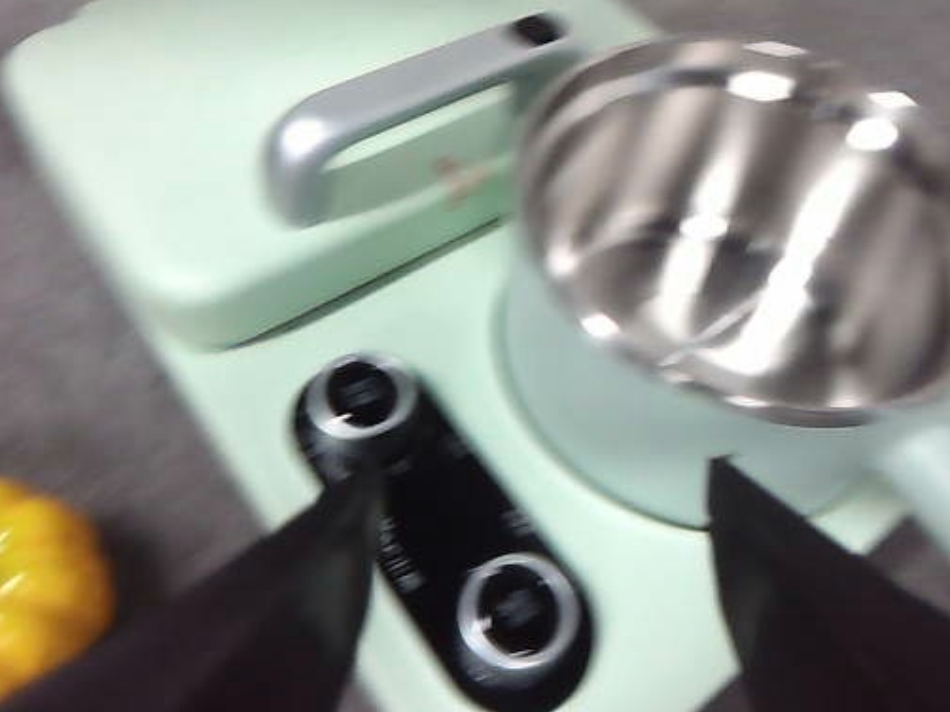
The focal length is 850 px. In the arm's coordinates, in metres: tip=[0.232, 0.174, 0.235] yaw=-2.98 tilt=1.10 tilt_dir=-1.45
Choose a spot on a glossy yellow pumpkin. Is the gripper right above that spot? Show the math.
Glossy yellow pumpkin: at (21, 599)
Where the gripper would land: below the image
Error right in the image: about -0.143 m
Error up in the image: about 0.041 m
Image right, in the arm's axes = (cos(yaw), sin(yaw)) = (cos(-2.98), sin(-2.98)) = (-0.987, -0.161)
Image up, in the arm's axes = (-sin(yaw), cos(yaw)) = (0.161, -0.987)
Move = error right * image right + error up * image up = -0.143 * (-0.987, -0.161) + 0.041 * (0.161, -0.987) = (0.148, -0.017) m
New position = tip + move = (0.232, 0.174) + (0.148, -0.017) = (0.380, 0.157) m
Length of the move = sqrt(0.148^2 + (-0.017)^2) = 0.149 m
Lined up (within 0.02 m)? 0.149 >= 0.02, so no
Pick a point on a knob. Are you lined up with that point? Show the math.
Knob: at (517, 605)
Where the gripper would land: below the image
Error right in the image: about 0.005 m
Error up in the image: about 0.037 m
Image right, in the arm's axes = (cos(yaw), sin(yaw)) = (cos(-2.98), sin(-2.98)) = (-0.987, -0.161)
Image up, in the arm's axes = (-sin(yaw), cos(yaw)) = (0.161, -0.987)
Move = error right * image right + error up * image up = 0.005 * (-0.987, -0.161) + 0.037 * (0.161, -0.987) = (0.001, -0.037) m
New position = tip + move = (0.232, 0.174) + (0.001, -0.037) = (0.233, 0.137) m
Length of the move = sqrt(0.001^2 + (-0.037)^2) = 0.037 m
Lined up (within 0.02 m)? 0.037 >= 0.02, so no
